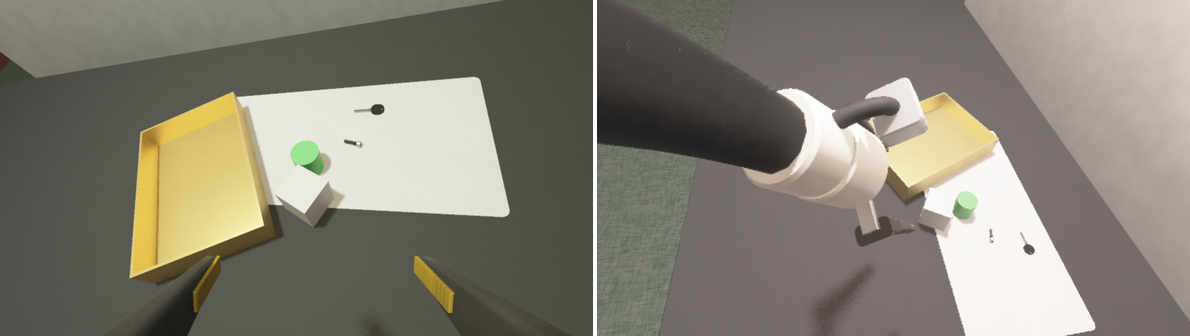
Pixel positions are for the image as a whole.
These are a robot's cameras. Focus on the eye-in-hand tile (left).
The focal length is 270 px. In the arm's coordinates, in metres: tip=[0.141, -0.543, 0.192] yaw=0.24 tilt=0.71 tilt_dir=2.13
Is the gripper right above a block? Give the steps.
Block: pixel (305, 194)
Spot straight below the gripper: (353, 301)
Offset right in the picture ~ -0.039 m
Offset up in the picture ~ 0.111 m
Picture right, in the arm's axes = (cos(yaw), sin(yaw)) = (cos(0.24), sin(0.24)) = (0.971, 0.238)
Picture up, in the arm's axes = (-sin(yaw), cos(yaw)) = (-0.238, 0.971)
Move = offset right * picture right + offset up * picture up = -0.039 * (0.971, 0.238) + 0.111 * (-0.238, 0.971) = (-0.064, 0.098) m
Goal = tip + move = (0.141, -0.543) + (-0.064, 0.098) = (0.077, -0.445) m
Length of the move = sqrt((-0.064)**2 + 0.098**2) = 0.117 m
Lined up (within 0.02 m)? 0.117 >= 0.02, so no
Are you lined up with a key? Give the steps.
Key: pixel (374, 109)
Spot straight below the gripper: (353, 301)
Offset right in the picture ~ 0.061 m
Offset up in the picture ~ 0.265 m
Picture right, in the arm's axes = (cos(yaw), sin(yaw)) = (cos(0.24), sin(0.24)) = (0.971, 0.238)
Picture up, in the arm's axes = (-sin(yaw), cos(yaw)) = (-0.238, 0.971)
Move = offset right * picture right + offset up * picture up = 0.061 * (0.971, 0.238) + 0.265 * (-0.238, 0.971) = (-0.004, 0.272) m
Goal = tip + move = (0.141, -0.543) + (-0.004, 0.272) = (0.137, -0.271) m
Length of the move = sqrt((-0.004)**2 + 0.272**2) = 0.272 m
Lined up (within 0.02 m)? 0.272 >= 0.02, so no
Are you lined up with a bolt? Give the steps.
Bolt: pixel (353, 143)
Spot straight below the gripper: (353, 301)
Offset right in the picture ~ 0.024 m
Offset up in the picture ~ 0.206 m
Picture right, in the arm's axes = (cos(yaw), sin(yaw)) = (cos(0.24), sin(0.24)) = (0.971, 0.238)
Picture up, in the arm's axes = (-sin(yaw), cos(yaw)) = (-0.238, 0.971)
Move = offset right * picture right + offset up * picture up = 0.024 * (0.971, 0.238) + 0.206 * (-0.238, 0.971) = (-0.026, 0.206) m
Goal = tip + move = (0.141, -0.543) + (-0.026, 0.206) = (0.115, -0.337) m
Length of the move = sqrt((-0.026)**2 + 0.206**2) = 0.208 m
Lined up (within 0.02 m)? 0.208 >= 0.02, so no
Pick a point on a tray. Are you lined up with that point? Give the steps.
Tray: pixel (197, 191)
Spot straight below the gripper: (353, 301)
Offset right in the picture ~ -0.227 m
Offset up in the picture ~ 0.163 m
Picture right, in the arm's axes = (cos(yaw), sin(yaw)) = (cos(0.24), sin(0.24)) = (0.971, 0.238)
Picture up, in the arm's axes = (-sin(yaw), cos(yaw)) = (-0.238, 0.971)
Move = offset right * picture right + offset up * picture up = -0.227 * (0.971, 0.238) + 0.163 * (-0.238, 0.971) = (-0.259, 0.104) m
Goal = tip + move = (0.141, -0.543) + (-0.259, 0.104) = (-0.118, -0.439) m
Length of the move = sqrt((-0.259)**2 + 0.104**2) = 0.279 m
Lined up (within 0.02 m)? 0.279 >= 0.02, so no
